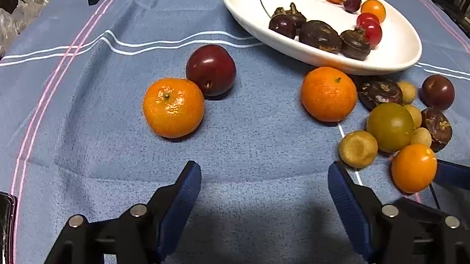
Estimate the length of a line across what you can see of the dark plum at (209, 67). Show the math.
Real size ≈ 3.9 cm
Opposite edges: (194, 51), (230, 89)
Apparent size = √((230 − 194)² + (89 − 51)²) = 52 px
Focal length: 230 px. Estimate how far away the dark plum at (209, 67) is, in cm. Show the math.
Distance from the camera = focal length × real size / apparent size = 230 × 3.9 / 52 = 17.2 cm
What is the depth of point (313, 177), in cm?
14.5
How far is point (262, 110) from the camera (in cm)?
17.7
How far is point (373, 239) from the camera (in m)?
0.062
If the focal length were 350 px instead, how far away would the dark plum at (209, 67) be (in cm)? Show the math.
Distance from the camera = focal length × real size / apparent size = 350 × 3.9 / 52 = 26.2 cm
